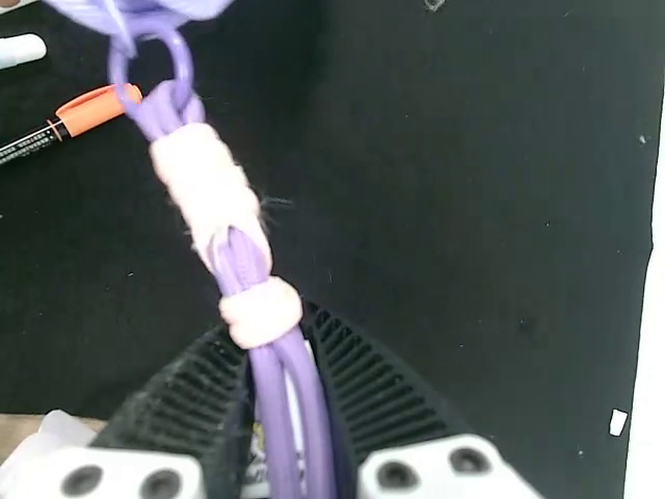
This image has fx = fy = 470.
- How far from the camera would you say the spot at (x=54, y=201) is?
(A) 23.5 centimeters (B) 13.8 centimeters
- A
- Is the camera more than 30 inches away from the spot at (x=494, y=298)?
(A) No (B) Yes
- A
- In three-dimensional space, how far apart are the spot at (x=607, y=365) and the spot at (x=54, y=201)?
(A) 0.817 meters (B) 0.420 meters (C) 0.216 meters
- B
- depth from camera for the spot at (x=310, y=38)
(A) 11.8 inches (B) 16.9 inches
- A
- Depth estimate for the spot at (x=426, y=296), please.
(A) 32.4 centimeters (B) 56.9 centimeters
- A
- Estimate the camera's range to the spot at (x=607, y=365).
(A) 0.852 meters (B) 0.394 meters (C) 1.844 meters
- B
